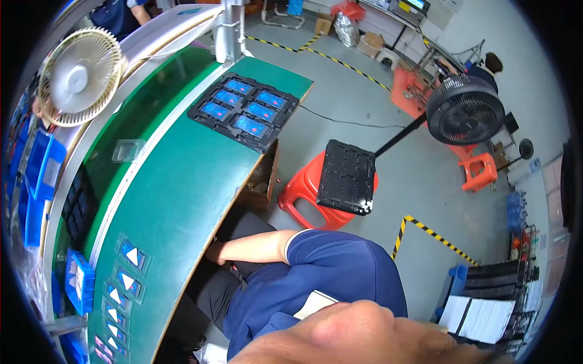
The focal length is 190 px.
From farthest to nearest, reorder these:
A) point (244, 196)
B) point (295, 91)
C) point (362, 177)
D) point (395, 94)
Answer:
point (395, 94)
point (244, 196)
point (362, 177)
point (295, 91)

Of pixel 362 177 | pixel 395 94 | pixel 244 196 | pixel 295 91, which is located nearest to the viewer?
pixel 295 91

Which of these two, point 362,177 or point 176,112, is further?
point 362,177

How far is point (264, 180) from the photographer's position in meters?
0.992

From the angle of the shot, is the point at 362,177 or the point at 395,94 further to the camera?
the point at 395,94

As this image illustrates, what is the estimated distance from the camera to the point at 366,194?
698 mm

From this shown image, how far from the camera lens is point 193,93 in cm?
48.3

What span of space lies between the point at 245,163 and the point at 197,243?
225mm

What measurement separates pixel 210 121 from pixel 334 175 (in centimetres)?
48.0

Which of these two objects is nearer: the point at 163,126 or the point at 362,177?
the point at 163,126

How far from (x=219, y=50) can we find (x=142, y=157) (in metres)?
0.437

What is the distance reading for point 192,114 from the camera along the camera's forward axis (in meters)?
0.455

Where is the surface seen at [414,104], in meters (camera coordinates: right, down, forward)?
(1.504, -0.964, 1.716)

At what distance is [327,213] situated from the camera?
0.781m

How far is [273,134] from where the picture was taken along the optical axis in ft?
1.581

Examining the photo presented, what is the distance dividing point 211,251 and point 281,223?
0.608m

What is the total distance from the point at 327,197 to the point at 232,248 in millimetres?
379

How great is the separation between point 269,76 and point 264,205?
0.697 meters

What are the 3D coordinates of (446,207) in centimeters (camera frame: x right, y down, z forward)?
(155.5, 22.3, 135.2)

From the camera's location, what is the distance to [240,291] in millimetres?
408

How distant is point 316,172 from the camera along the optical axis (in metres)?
0.752

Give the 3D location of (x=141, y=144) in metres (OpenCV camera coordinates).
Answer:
(-0.441, -0.122, 0.420)

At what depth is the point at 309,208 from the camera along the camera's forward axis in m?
1.133
